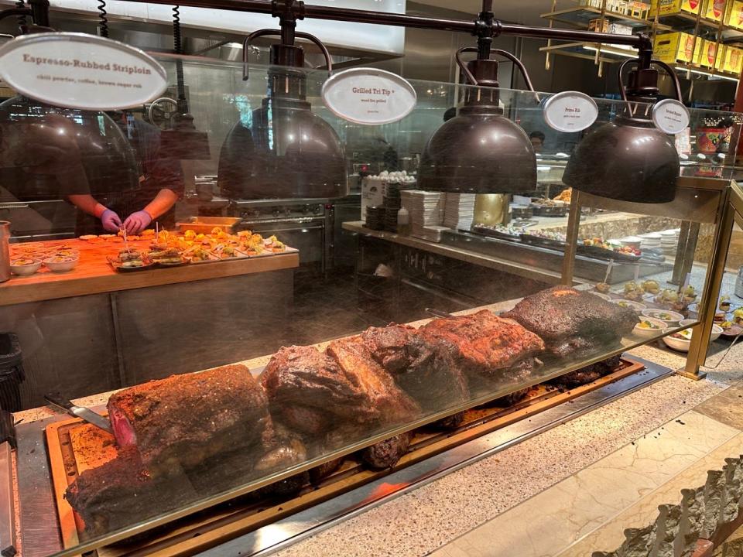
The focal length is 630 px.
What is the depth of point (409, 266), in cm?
227.9
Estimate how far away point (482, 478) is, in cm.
129.7
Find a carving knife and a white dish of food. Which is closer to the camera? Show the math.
Carving knife: pixel (79, 411), depth ≈ 117.9 cm
White dish of food: pixel (686, 338), depth ≈ 189.6 cm
Depths: 117.9 < 189.6
Closer: carving knife
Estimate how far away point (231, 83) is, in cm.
104.3
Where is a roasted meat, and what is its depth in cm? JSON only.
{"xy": [190, 416], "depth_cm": 104.1}
